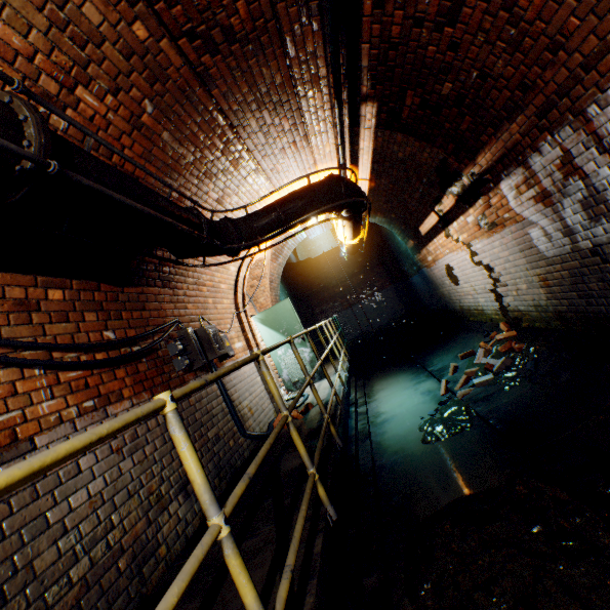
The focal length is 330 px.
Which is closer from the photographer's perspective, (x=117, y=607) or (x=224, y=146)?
(x=117, y=607)

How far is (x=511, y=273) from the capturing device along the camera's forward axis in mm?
5073

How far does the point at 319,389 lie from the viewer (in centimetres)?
689

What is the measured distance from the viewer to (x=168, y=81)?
2972 mm

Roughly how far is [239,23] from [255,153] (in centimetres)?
188

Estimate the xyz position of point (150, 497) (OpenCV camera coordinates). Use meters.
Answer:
(-1.30, 1.61, 2.73)

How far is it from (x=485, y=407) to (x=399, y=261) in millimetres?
8980

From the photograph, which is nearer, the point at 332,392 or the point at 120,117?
the point at 120,117

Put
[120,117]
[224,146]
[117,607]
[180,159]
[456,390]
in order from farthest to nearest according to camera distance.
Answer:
[456,390] → [224,146] → [180,159] → [120,117] → [117,607]

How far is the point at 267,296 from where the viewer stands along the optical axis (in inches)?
338

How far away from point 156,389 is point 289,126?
3.63 metres

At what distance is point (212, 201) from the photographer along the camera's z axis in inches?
190

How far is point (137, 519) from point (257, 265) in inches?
238

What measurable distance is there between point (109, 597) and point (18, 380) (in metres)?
1.51

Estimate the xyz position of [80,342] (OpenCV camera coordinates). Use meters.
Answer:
(-1.86, 0.32, 2.69)

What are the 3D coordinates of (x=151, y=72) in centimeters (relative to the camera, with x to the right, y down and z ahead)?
(-131, -199, 279)

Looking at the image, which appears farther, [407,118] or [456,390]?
[456,390]

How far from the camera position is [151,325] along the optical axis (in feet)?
12.1

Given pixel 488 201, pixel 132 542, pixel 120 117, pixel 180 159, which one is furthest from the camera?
pixel 488 201

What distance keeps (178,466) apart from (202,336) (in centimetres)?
174

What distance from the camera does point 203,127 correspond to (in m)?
3.70

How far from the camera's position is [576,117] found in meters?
2.72

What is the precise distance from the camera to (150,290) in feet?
12.5
